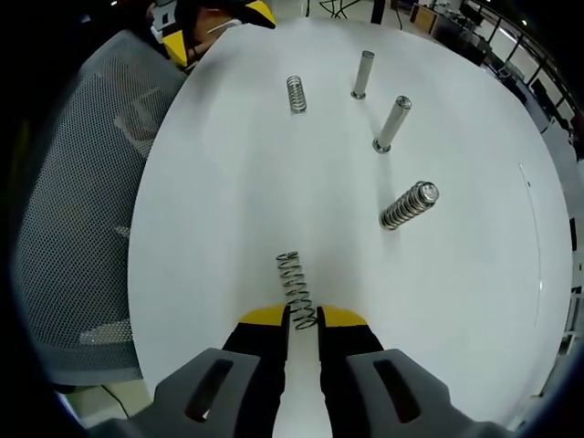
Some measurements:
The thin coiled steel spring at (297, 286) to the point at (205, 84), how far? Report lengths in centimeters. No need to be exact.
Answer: As the crow flies, the thin coiled steel spring at (297, 286) to the point at (205, 84) is 28 cm.
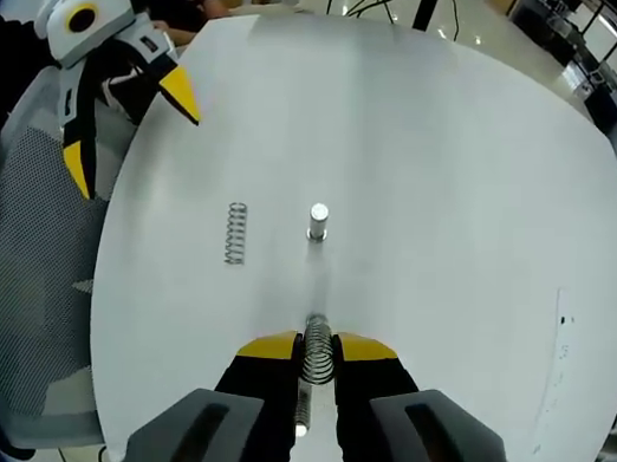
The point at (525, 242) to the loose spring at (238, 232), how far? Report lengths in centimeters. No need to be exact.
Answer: As the crow flies, the point at (525, 242) to the loose spring at (238, 232) is 32 cm.
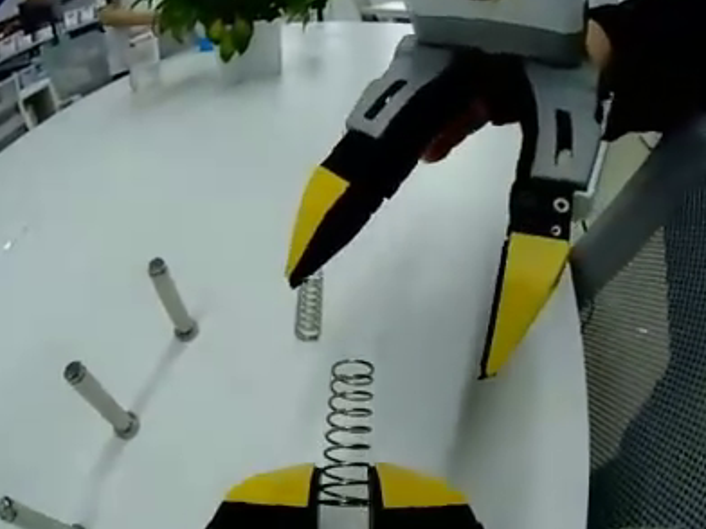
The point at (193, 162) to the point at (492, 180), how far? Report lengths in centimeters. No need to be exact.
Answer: As the crow flies, the point at (193, 162) to the point at (492, 180) is 33 cm.
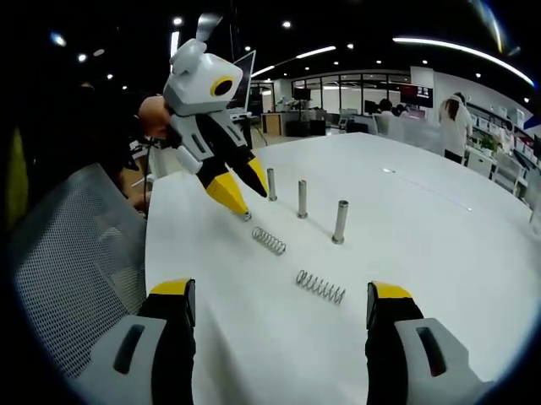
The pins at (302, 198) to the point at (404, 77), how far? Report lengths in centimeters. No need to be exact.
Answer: As the crow flies, the pins at (302, 198) to the point at (404, 77) is 589 cm.
